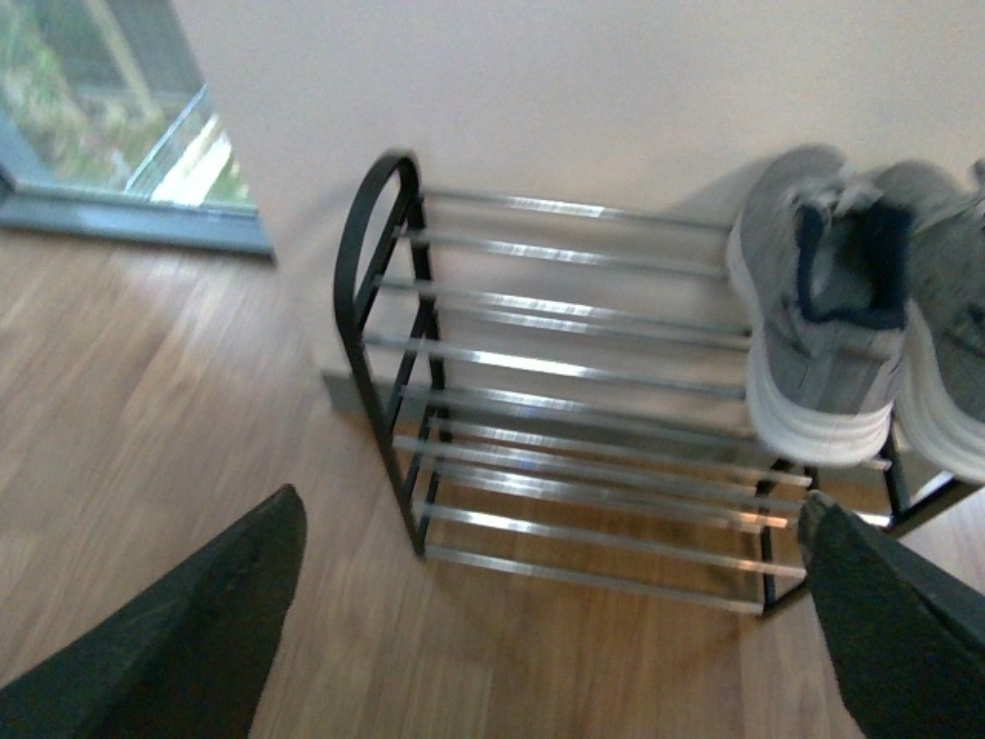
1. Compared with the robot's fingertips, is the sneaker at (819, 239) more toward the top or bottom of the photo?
The sneaker at (819, 239) is nearer the top of the photo than the robot's fingertips.
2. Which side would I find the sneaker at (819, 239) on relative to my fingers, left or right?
For the sneaker at (819, 239), it's right.
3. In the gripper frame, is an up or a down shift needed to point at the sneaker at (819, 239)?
Go down.
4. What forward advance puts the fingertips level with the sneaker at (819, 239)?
0.264 metres.
